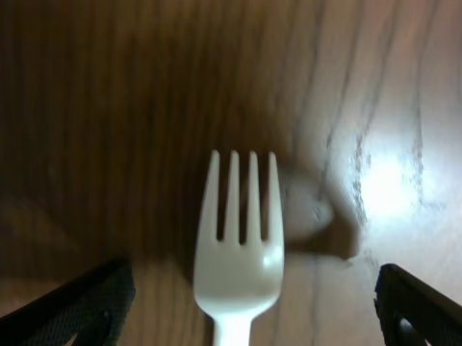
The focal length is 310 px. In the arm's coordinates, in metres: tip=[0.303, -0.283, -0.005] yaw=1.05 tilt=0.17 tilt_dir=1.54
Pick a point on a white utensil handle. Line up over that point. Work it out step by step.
White utensil handle: at (232, 328)
Where the gripper would land: (251, 286)
Offset right in the image ~ -0.006 m
Offset up in the image ~ -0.015 m
Image right, in the arm's axes = (cos(yaw), sin(yaw)) = (cos(1.05), sin(1.05)) = (0.498, 0.867)
Image up, in the arm's axes = (-sin(yaw), cos(yaw)) = (-0.867, 0.498)
Move = offset right * image right + offset up * image up = -0.006 * (0.498, 0.867) + (-0.015) * (-0.867, 0.498) = (0.010, -0.013) m
New position = tip + move = (0.303, -0.283) + (0.010, -0.013) = (0.313, -0.296) m
Length of the move = sqrt(0.010**2 + (-0.013)**2) = 0.016 m
Lined up to begin with (within 0.02 m)? 0.016 < 0.02, so yes
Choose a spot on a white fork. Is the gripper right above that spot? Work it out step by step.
White fork: at (239, 269)
Where the gripper would land: (251, 286)
Offset right in the image ~ -0.004 m
Offset up in the image ~ 0.011 m
Image right, in the arm's axes = (cos(yaw), sin(yaw)) = (cos(1.05), sin(1.05)) = (0.498, 0.867)
Image up, in the arm's axes = (-sin(yaw), cos(yaw)) = (-0.867, 0.498)
Move = offset right * image right + offset up * image up = -0.004 * (0.498, 0.867) + 0.011 * (-0.867, 0.498) = (-0.012, 0.002) m
New position = tip + move = (0.303, -0.283) + (-0.012, 0.002) = (0.291, -0.281) m
Length of the move = sqrt((-0.012)**2 + 0.002**2) = 0.012 m
Lined up (within 0.02 m)? 0.012 < 0.02, so yes
